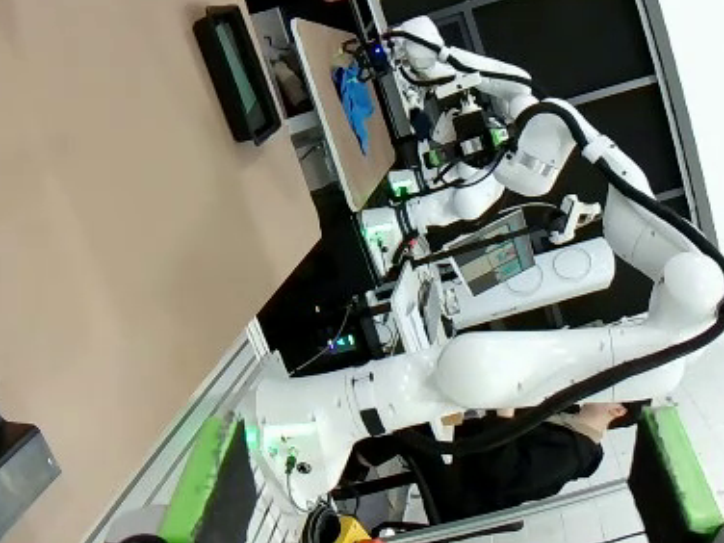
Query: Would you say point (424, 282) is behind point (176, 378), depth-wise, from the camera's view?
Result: Yes
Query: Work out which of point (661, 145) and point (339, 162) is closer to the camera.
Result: Point (339, 162)
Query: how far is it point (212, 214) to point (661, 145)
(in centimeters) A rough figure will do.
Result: Around 455 centimeters
